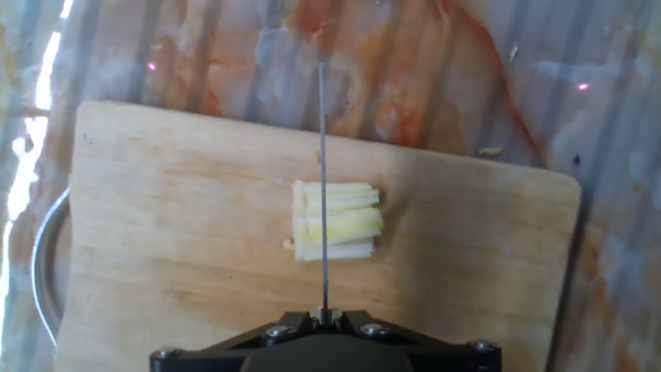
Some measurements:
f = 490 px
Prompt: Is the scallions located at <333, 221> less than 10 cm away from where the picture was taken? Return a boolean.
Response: False

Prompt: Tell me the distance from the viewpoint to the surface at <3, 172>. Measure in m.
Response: The camera is 0.348 m from the surface at <3, 172>.

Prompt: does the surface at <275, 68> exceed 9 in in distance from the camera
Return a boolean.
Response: True

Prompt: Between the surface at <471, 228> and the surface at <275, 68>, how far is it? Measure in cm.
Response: About 16.9 cm.

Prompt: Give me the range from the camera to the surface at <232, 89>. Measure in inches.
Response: 13.3 in from the camera.

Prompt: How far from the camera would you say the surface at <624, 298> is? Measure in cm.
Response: Roughly 34.5 cm from the viewpoint.

